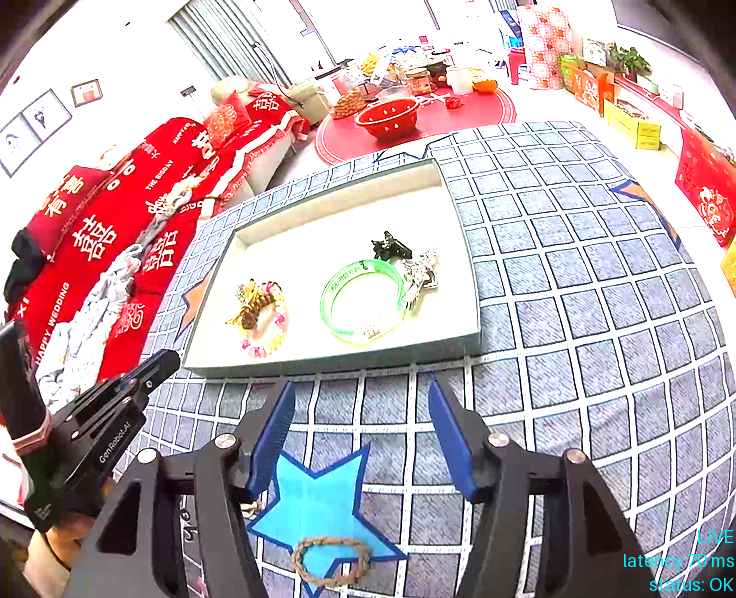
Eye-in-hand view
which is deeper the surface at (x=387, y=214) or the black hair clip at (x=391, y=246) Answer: the surface at (x=387, y=214)
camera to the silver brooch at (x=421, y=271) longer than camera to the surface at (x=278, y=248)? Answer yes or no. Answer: no
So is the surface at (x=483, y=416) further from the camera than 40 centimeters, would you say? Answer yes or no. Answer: no
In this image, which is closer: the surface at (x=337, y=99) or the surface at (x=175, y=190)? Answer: the surface at (x=337, y=99)
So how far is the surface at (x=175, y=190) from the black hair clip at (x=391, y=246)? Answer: about 152.5 centimeters
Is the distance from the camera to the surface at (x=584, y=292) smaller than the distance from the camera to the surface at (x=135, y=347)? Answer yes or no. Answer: yes
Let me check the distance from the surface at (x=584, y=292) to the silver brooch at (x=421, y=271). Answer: about 13.4 centimeters
